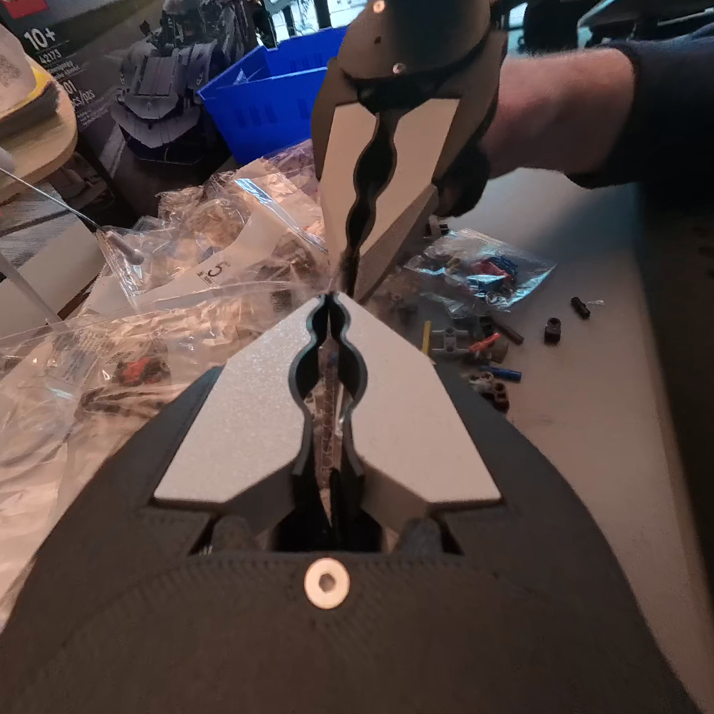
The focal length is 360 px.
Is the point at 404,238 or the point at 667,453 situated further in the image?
the point at 667,453

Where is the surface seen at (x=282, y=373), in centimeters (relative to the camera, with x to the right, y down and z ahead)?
(-2.0, 0.4, 9.2)

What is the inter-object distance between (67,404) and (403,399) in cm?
27.7

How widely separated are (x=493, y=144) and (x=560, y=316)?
121 mm

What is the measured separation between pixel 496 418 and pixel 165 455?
0.070 metres

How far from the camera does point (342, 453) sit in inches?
3.08

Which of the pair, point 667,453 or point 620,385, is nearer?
point 667,453

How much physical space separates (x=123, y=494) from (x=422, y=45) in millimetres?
208

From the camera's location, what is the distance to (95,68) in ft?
1.106

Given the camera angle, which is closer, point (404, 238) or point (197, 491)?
point (197, 491)

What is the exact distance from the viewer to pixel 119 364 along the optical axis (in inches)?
10.52

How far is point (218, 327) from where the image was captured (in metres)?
0.252

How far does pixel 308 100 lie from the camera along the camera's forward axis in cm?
41.2

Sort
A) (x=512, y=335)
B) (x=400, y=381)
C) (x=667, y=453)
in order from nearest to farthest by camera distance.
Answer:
(x=400, y=381) → (x=667, y=453) → (x=512, y=335)

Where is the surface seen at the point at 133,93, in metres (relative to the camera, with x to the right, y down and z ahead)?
(-0.261, -0.306, 0.379)

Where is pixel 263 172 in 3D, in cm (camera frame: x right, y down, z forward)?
(-11.1, -21.6, 39.9)

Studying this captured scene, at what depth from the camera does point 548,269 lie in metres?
0.279

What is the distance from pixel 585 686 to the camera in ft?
0.149

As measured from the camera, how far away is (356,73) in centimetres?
17.0

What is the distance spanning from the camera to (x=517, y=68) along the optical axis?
0.210m

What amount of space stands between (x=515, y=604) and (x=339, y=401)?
17.4cm

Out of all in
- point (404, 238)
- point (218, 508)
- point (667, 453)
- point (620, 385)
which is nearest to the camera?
point (218, 508)

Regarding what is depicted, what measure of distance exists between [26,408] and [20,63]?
0.705 feet
